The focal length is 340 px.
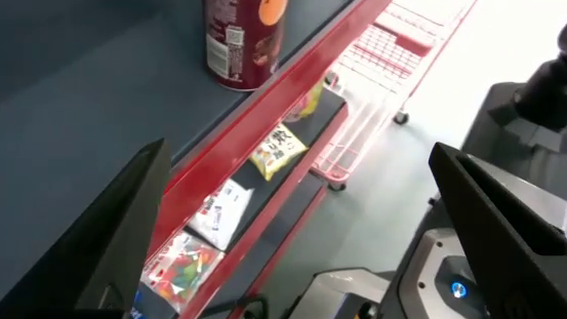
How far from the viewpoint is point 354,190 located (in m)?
1.40

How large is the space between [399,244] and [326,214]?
0.31 m

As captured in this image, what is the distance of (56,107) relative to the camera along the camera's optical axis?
0.26m

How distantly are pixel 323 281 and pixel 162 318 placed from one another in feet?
1.71

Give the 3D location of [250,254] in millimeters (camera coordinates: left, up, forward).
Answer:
(103, -297, 1034)

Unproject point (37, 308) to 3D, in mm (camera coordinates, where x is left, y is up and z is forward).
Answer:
(48, -29, 64)

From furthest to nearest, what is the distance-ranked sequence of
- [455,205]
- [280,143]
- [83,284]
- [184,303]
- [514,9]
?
[514,9]
[280,143]
[184,303]
[455,205]
[83,284]

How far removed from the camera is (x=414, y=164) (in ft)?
4.97

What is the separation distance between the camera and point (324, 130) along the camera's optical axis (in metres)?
0.84

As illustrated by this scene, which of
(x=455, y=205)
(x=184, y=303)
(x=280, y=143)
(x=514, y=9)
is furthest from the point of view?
(x=514, y=9)

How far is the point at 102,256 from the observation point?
75mm

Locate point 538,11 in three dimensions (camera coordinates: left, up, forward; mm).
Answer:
(-1617, 936, 2179)

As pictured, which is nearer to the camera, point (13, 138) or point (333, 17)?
point (13, 138)

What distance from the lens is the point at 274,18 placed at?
0.26 meters

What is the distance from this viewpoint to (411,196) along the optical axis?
1439mm

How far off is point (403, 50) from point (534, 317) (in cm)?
79.7

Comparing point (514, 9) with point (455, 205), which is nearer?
point (455, 205)

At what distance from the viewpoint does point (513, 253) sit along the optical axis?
0.08 metres

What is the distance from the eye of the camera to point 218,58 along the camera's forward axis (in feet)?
0.93

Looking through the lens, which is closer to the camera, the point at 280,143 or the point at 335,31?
the point at 335,31

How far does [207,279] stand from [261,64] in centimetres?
44.7

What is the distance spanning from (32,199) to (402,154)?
1.49m

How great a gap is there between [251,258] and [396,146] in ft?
2.88
